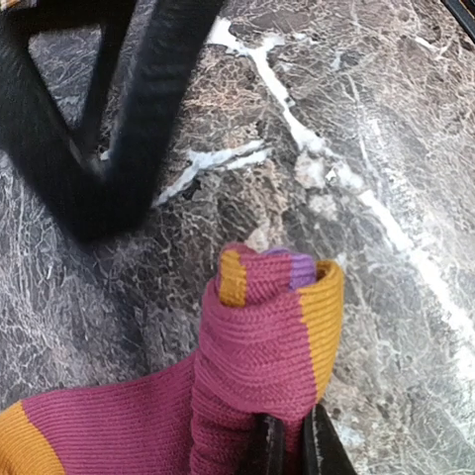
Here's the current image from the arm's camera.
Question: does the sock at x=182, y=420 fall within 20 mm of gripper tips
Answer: No

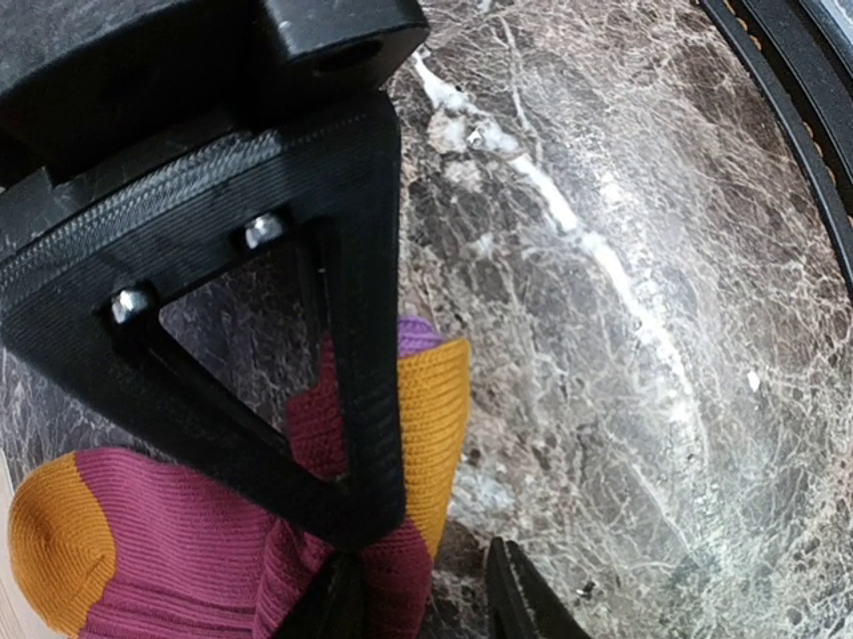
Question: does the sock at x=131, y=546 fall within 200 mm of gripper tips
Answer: Yes

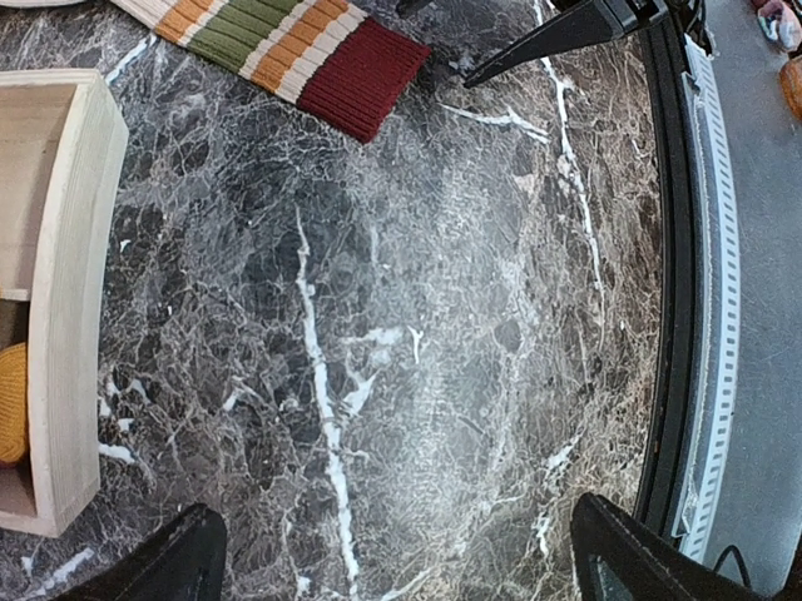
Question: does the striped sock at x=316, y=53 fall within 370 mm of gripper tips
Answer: Yes

